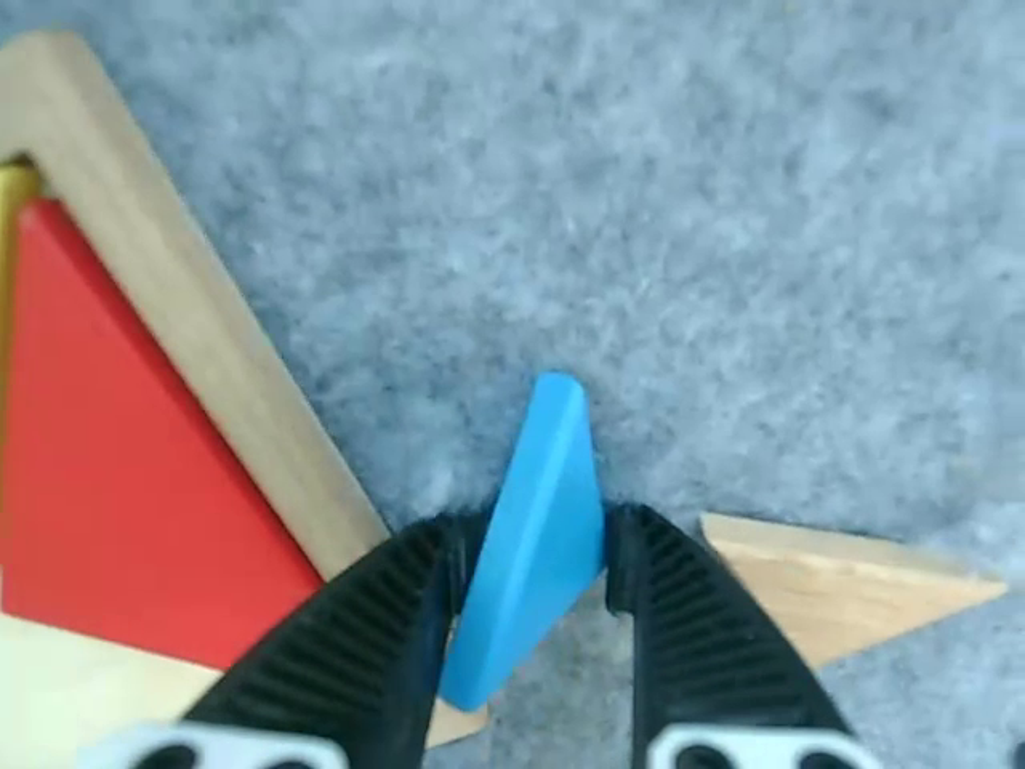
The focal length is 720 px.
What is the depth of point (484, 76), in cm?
9.2
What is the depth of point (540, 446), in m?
0.100
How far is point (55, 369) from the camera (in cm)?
10.1
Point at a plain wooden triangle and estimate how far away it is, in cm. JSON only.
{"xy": [835, 585], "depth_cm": 11.1}
